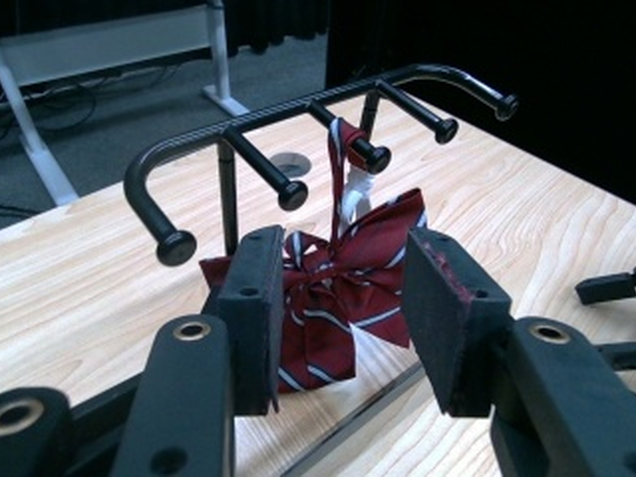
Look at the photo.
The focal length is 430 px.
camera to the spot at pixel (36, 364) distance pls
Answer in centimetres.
It's about 29.6 centimetres away.

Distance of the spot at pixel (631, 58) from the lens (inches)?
30.0 inches from the camera.

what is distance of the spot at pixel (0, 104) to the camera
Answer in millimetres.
Estimated at 1629 millimetres.

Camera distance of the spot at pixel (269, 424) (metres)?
0.273 metres from the camera.

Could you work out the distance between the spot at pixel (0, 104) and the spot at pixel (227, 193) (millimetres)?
1924 millimetres

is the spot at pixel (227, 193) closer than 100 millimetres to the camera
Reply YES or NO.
NO

